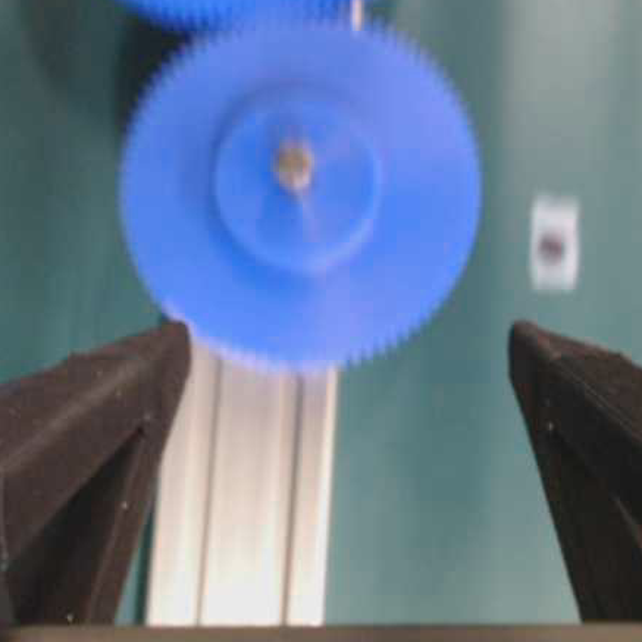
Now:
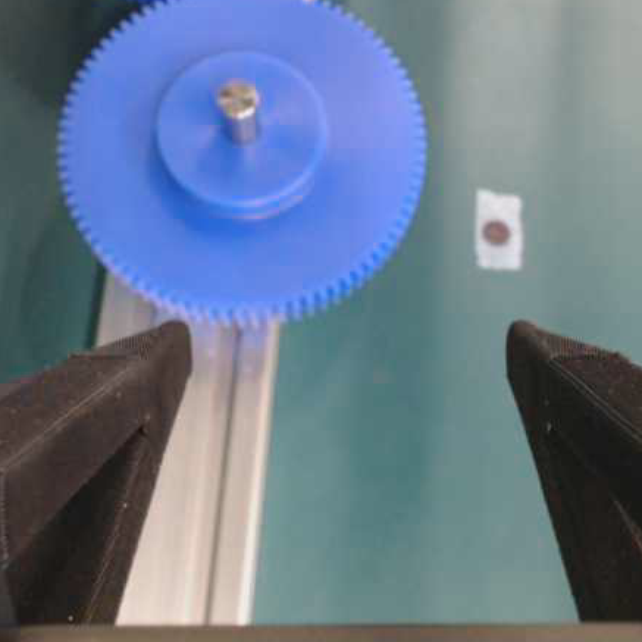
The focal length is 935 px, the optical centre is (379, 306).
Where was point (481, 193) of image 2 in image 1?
[535, 208]
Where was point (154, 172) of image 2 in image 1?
[213, 223]
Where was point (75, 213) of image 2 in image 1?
[139, 266]
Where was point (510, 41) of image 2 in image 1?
[566, 43]
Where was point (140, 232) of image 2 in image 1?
[202, 284]
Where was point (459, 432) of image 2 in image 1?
[512, 452]
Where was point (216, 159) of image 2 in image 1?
[272, 213]
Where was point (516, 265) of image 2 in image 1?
[571, 283]
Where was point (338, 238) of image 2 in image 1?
[393, 285]
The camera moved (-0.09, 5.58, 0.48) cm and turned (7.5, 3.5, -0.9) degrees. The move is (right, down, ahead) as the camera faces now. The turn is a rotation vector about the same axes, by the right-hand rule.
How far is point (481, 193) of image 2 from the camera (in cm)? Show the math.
Same point in image 1: (535, 208)
Lens distortion: small
Corrected for the turn = (535, 208) rotated by (-7.5, -3.5, 0.9) degrees = (477, 333)
Disparity in y = 333 - 193 = 140 px
Pixels from centre = 333 - 306 = 27 px
Depth = (focal length · move down - pixels from centre · move ahead) / disparity = (935 · 5.58 - 27 · 0.48) / 140 = (5217.3 - 12.96) / 140 = 5204.34 / 140 = 37.2 cm
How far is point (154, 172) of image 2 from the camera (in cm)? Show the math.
Same point in image 1: (213, 223)
Lens distortion: small
Corrected for the turn = (213, 223) rotated by (-7.5, -3.5, 0.9) degrees = (154, 342)
Disparity in y = 342 - 172 = 170 px
Pixels from centre = 342 - 306 = 36 px
Depth = (focal length · move down - pixels from centre · move ahead) / disparity = (935 · 5.58 - 36 · 0.48) / 170 = (5217.3 - 17.28) / 170 = 5200.02 / 170 = 30.6 cm
